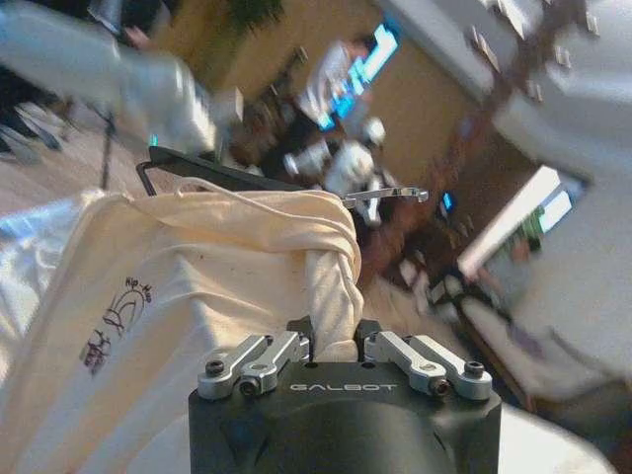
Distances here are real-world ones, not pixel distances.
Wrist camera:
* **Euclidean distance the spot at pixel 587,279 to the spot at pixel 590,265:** 16cm
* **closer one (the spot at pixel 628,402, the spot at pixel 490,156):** the spot at pixel 628,402
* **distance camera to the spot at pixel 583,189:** 416cm
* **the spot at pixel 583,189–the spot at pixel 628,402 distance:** 249cm
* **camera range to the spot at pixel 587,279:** 364cm
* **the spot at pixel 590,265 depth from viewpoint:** 369cm
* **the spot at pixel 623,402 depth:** 248cm
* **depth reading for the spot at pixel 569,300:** 368cm
